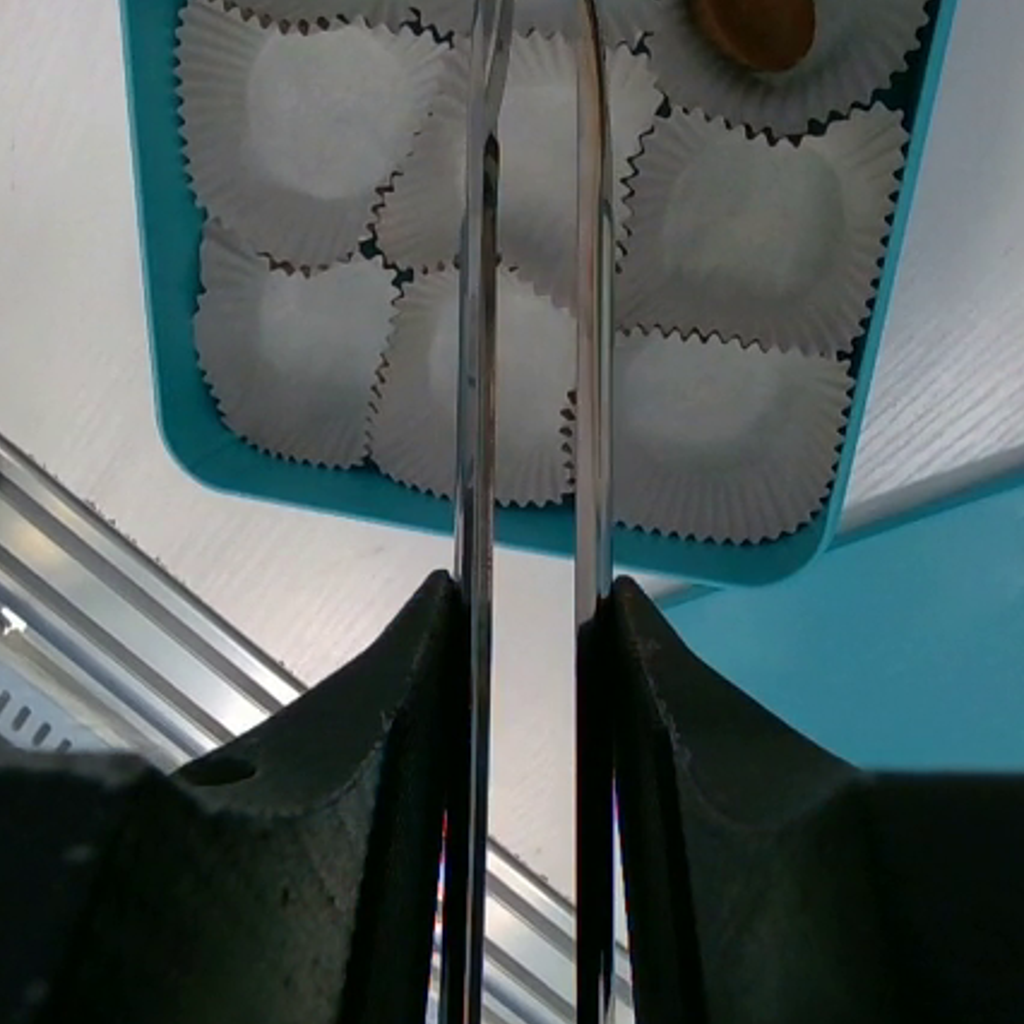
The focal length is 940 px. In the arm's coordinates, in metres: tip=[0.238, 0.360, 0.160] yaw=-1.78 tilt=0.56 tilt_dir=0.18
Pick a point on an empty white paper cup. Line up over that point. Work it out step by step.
Empty white paper cup: pixel (320, 94)
Spot straight below the gripper: (641, 396)
Offset right in the image ≈ -0.095 m
Offset up in the image ≈ 0.077 m
Image right, in the arm's axes = (cos(yaw), sin(yaw)) = (cos(-1.78), sin(-1.78)) = (-0.208, -0.978)
Image up, in the arm's axes = (-sin(yaw), cos(yaw)) = (0.978, -0.208)
Move = offset right · image right + offset up · image up = -0.095 · (-0.208, -0.978) + 0.077 · (0.978, -0.208) = (0.095, 0.077) m
Target = tip + move = (0.238, 0.360) + (0.095, 0.077) = (0.333, 0.437) m
Length of the move = √(0.095² + 0.077²) = 0.122 m
Lined up already (within 0.02 m)? 0.122 ≥ 0.02, so no
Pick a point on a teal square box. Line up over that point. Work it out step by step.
Teal square box: pixel (152, 263)
Spot straight below the gripper: (641, 396)
Offset right in the image ≈ -0.125 m
Offset up in the image ≈ 0.035 m
Image right, in the arm's axes = (cos(yaw), sin(yaw)) = (cos(-1.78), sin(-1.78)) = (-0.208, -0.978)
Image up, in the arm's axes = (-sin(yaw), cos(yaw)) = (0.978, -0.208)
Move = offset right · image right + offset up · image up = -0.125 · (-0.208, -0.978) + 0.035 · (0.978, -0.208) = (0.060, 0.115) m
Target = tip + move = (0.238, 0.360) + (0.060, 0.115) = (0.298, 0.475) m
Length of the move = √(0.060² + 0.115²) = 0.130 m
Lined up already (within 0.02 m)? 0.130 ≥ 0.02, so no
